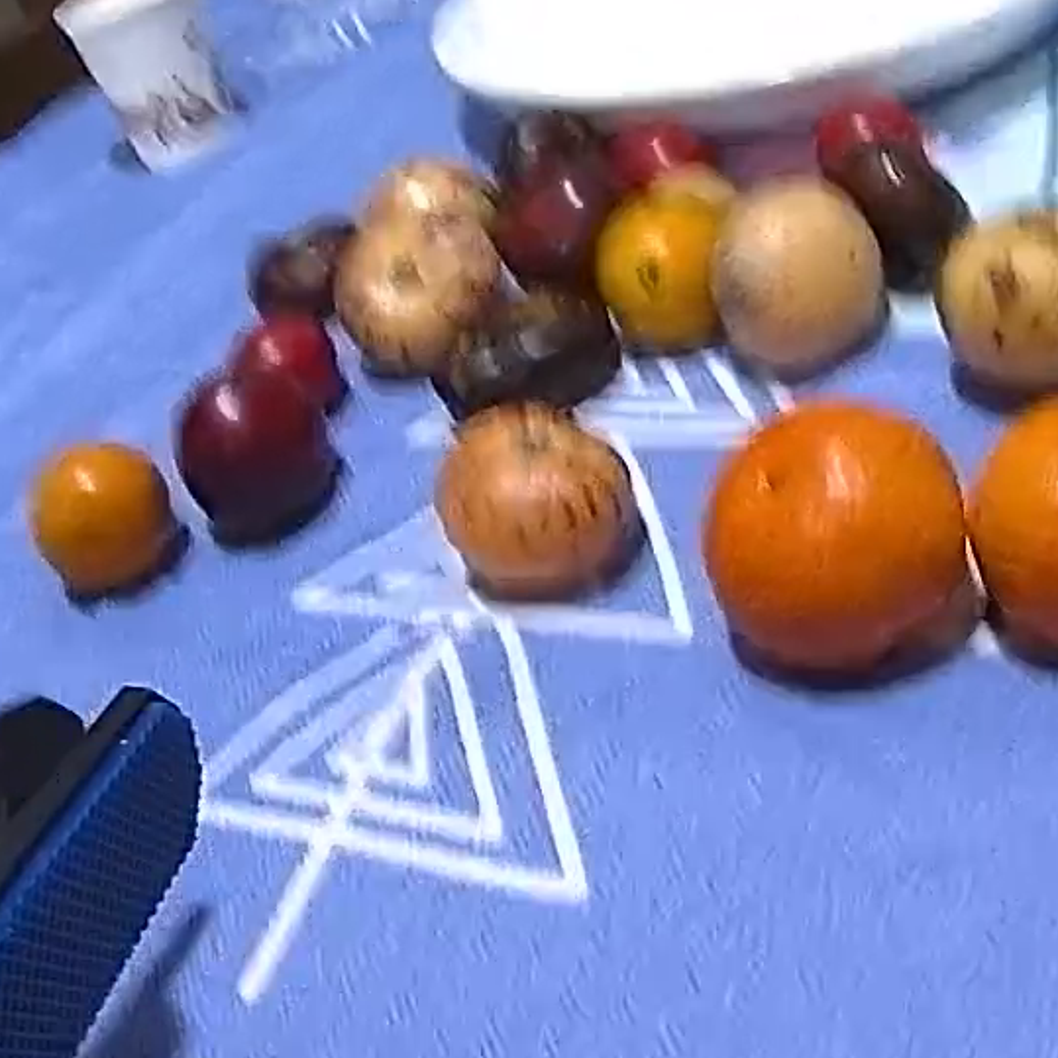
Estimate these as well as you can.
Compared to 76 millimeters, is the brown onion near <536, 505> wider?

No.

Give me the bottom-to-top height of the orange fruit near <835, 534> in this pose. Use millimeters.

35

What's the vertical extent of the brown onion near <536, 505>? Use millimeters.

25

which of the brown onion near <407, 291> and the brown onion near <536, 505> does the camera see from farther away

brown onion near <407, 291>

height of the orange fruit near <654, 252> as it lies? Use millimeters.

29

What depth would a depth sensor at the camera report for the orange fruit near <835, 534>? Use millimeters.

195

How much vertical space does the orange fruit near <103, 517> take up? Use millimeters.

28

